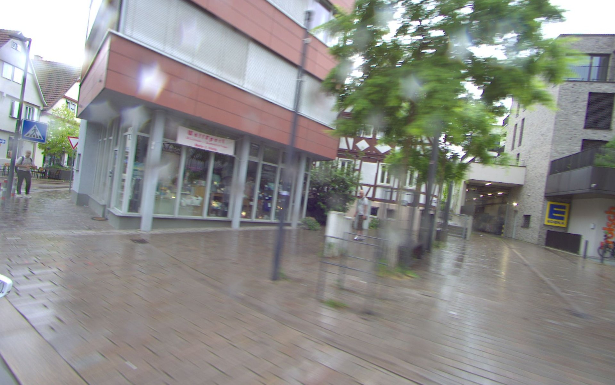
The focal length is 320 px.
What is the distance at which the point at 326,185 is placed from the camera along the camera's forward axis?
56.3 ft

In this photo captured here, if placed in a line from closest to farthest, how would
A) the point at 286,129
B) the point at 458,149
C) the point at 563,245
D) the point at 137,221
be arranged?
the point at 137,221 < the point at 286,129 < the point at 458,149 < the point at 563,245

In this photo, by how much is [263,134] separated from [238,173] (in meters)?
1.57

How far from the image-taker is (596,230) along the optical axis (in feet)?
60.3

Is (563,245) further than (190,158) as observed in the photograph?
Yes

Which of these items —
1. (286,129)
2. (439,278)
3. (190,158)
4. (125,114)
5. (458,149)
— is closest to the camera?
(439,278)

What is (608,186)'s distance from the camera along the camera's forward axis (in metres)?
16.4

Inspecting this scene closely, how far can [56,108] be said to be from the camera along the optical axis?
32699 mm

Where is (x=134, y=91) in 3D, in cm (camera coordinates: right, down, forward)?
(-420, -253, 760)

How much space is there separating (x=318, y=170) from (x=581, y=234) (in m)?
17.0

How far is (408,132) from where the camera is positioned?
18.4 ft

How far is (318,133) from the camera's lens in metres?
12.9

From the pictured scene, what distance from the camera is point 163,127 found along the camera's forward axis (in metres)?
8.64

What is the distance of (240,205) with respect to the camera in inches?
428

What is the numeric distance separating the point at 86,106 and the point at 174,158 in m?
6.36

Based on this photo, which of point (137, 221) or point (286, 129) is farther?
point (286, 129)

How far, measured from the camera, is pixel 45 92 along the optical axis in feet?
108

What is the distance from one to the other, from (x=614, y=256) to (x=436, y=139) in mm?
19189

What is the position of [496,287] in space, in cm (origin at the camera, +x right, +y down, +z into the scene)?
(407, 179, 685)

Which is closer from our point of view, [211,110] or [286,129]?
[211,110]

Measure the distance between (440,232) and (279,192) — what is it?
670 cm

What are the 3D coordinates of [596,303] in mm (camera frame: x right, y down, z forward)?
(6057, 2059, 6649)

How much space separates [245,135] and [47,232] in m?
5.95
